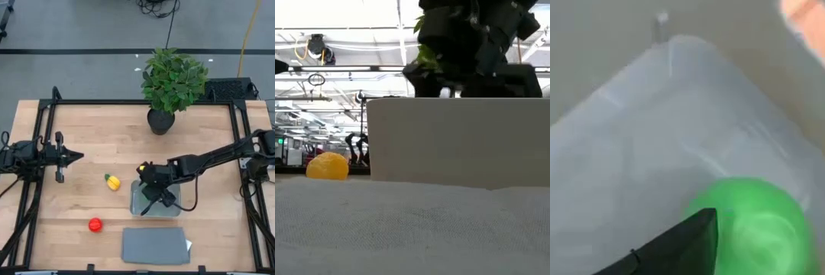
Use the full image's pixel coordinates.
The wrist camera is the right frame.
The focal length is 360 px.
For this image, determine the depth of the round green fruit near (751, 244). -> 12.0 centimetres.
Of point (593, 122) and point (726, 271), which is a longer way from the camera? -> Point (593, 122).
Which sits further from the lens, point (764, 9) or point (552, 251)? -> Point (552, 251).
What is the depth value of point (702, 44)? -> 17.2 centimetres.
i need the depth for point (684, 113) -> 16.9 centimetres.
Give the 3D distance separating the round green fruit near (751, 244) and point (593, 122). -> 8.7 centimetres.
Guess how far point (645, 27) is from the lens. -> 15.7 centimetres.
how far is point (645, 27) from point (726, 271) in real life -> 10.2 centimetres.
